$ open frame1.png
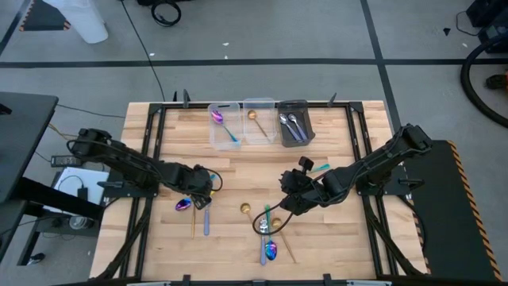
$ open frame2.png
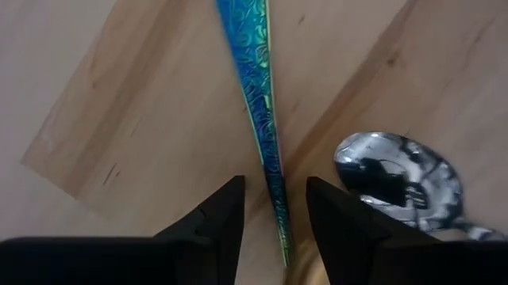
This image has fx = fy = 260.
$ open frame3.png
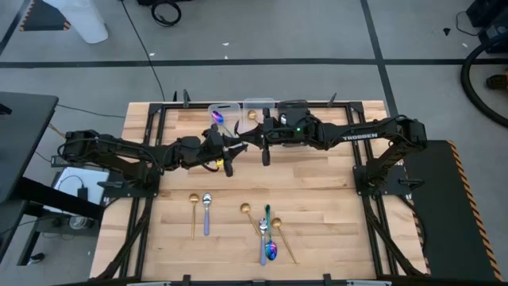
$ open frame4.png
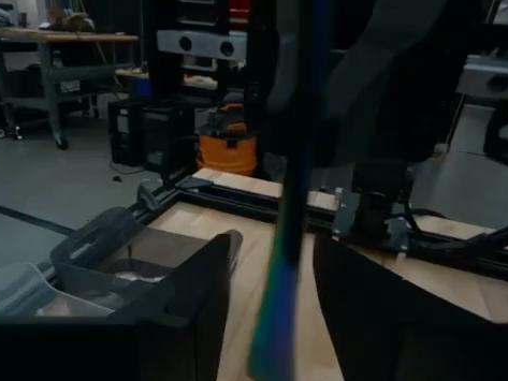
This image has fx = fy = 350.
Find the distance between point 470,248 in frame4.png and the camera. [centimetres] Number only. 54.7
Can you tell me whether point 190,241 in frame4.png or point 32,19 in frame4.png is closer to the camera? point 190,241 in frame4.png
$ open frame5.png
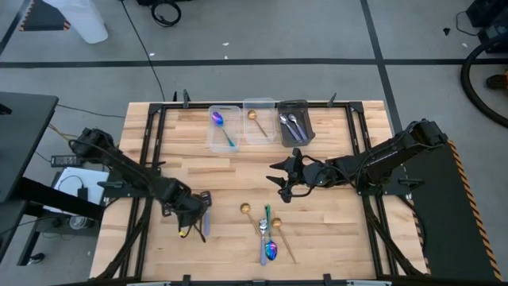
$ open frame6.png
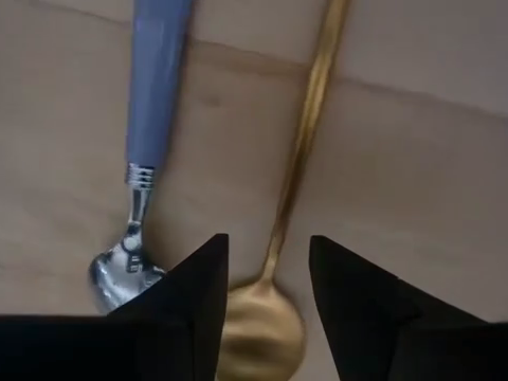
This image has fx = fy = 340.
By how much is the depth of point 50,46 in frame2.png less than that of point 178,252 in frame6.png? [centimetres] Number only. 3.6
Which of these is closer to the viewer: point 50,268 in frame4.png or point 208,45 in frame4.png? point 208,45 in frame4.png
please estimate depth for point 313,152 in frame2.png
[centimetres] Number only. 10.7
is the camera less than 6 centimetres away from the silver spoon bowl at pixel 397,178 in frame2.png no
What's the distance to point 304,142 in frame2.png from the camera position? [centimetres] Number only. 10.6
